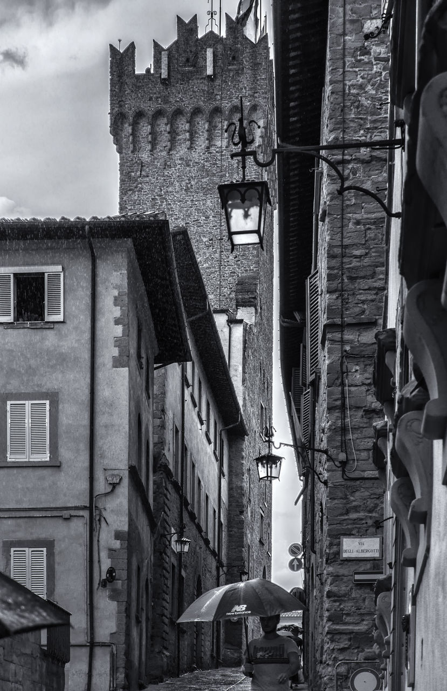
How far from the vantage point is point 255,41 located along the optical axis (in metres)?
54.2

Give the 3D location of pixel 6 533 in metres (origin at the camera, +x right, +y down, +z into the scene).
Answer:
(-3.36, 2.91, 19.11)

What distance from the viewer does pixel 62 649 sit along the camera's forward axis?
1481 cm

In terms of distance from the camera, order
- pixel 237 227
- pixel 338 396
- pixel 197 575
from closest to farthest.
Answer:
pixel 237 227
pixel 338 396
pixel 197 575

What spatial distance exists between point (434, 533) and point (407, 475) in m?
1.80

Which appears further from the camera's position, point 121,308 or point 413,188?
point 121,308

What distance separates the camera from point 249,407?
156 feet

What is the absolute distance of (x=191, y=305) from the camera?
29.4 meters

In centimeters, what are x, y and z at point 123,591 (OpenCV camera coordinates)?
(-150, 369, 1850)

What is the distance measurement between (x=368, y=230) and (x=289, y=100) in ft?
12.6

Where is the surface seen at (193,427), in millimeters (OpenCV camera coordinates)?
(-787, 2182, 32750)

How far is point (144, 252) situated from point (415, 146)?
17.3 meters

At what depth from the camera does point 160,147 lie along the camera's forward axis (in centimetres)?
5347

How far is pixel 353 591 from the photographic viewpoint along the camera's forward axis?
14.8 m

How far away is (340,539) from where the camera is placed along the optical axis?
15.0m

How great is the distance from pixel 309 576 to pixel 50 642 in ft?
29.8

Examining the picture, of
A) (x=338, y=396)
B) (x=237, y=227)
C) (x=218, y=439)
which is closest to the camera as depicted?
(x=237, y=227)

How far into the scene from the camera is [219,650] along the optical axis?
125 feet

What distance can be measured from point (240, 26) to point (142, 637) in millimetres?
38209

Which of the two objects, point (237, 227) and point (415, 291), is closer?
point (415, 291)

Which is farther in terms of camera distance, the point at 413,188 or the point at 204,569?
the point at 204,569

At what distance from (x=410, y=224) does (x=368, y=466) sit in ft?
35.9

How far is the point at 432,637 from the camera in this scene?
18.3 feet
